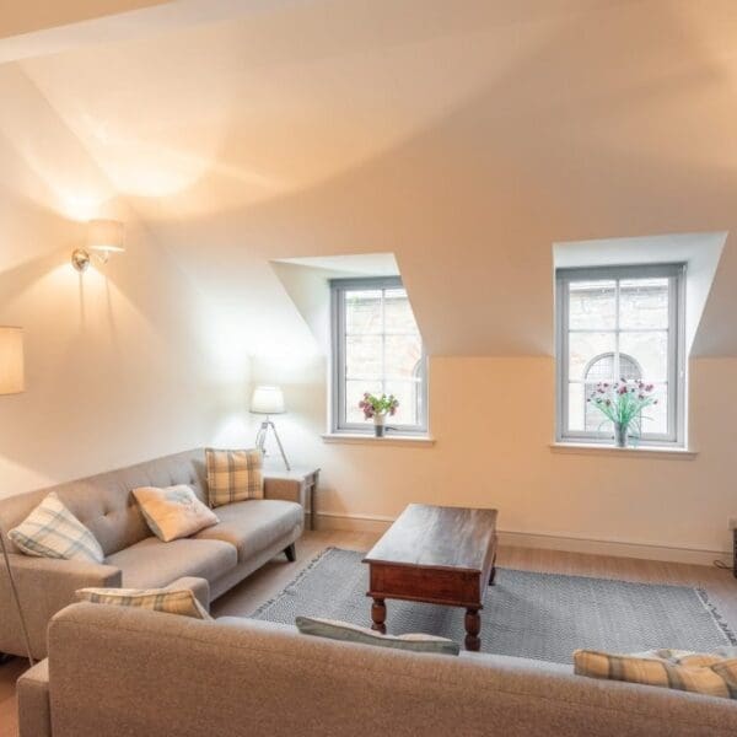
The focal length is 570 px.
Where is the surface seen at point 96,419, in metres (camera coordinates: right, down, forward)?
(-1.57, 0.29, 3.29)

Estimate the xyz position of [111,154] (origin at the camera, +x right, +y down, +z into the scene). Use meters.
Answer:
(-1.47, -1.22, 3.25)

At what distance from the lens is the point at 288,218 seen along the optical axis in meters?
3.52

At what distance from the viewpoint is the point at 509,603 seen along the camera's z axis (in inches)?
127

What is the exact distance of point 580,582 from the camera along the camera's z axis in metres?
3.52

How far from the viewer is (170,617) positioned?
4.81ft

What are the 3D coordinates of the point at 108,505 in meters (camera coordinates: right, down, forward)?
(-1.40, 0.74, 3.07)

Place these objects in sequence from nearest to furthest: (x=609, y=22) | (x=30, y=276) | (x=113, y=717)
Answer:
(x=113, y=717)
(x=609, y=22)
(x=30, y=276)

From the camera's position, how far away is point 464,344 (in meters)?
4.18

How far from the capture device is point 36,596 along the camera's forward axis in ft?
7.66

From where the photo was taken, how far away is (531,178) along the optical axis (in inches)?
115

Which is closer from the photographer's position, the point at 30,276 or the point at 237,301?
the point at 30,276

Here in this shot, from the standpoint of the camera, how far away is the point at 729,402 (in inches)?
148

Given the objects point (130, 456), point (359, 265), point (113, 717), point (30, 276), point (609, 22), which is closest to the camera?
point (113, 717)

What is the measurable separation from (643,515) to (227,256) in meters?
3.39

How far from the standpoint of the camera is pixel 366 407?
4.60 metres

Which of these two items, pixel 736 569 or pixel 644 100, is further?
pixel 736 569

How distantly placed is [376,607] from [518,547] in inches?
71.6

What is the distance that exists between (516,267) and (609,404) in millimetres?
1369

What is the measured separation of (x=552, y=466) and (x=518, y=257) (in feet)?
5.28

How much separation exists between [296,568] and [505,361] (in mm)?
2078

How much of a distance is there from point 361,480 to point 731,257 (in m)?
2.94

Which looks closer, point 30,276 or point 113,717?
point 113,717
